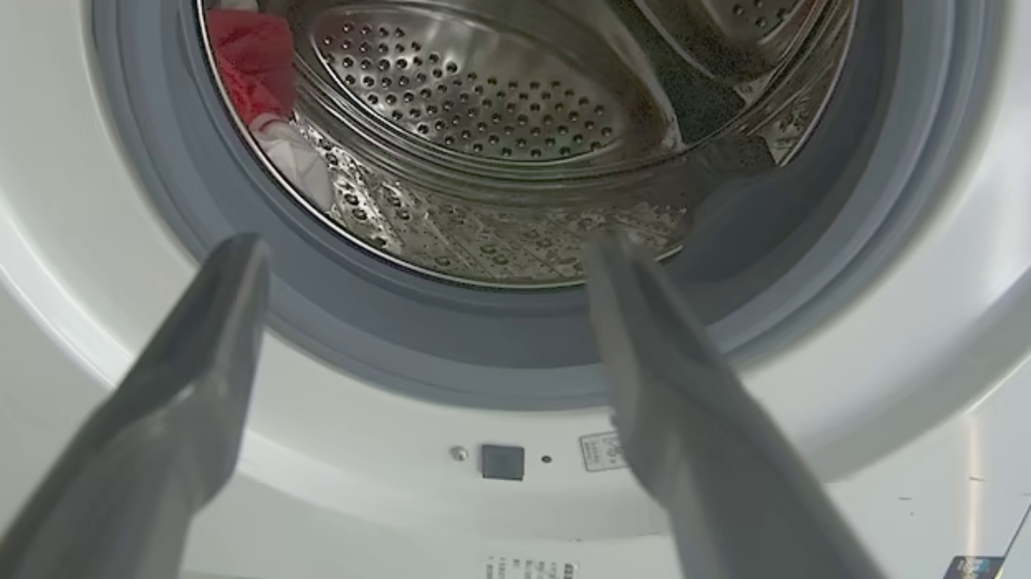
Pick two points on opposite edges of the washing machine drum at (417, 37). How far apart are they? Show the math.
True span ≈ 33.8 cm
Edge pixels: (96, 37), (987, 37)
Apparent span = 987 - 96 = 891 px
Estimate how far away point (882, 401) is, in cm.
36.1
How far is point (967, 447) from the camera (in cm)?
35.1
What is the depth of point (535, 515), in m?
0.428
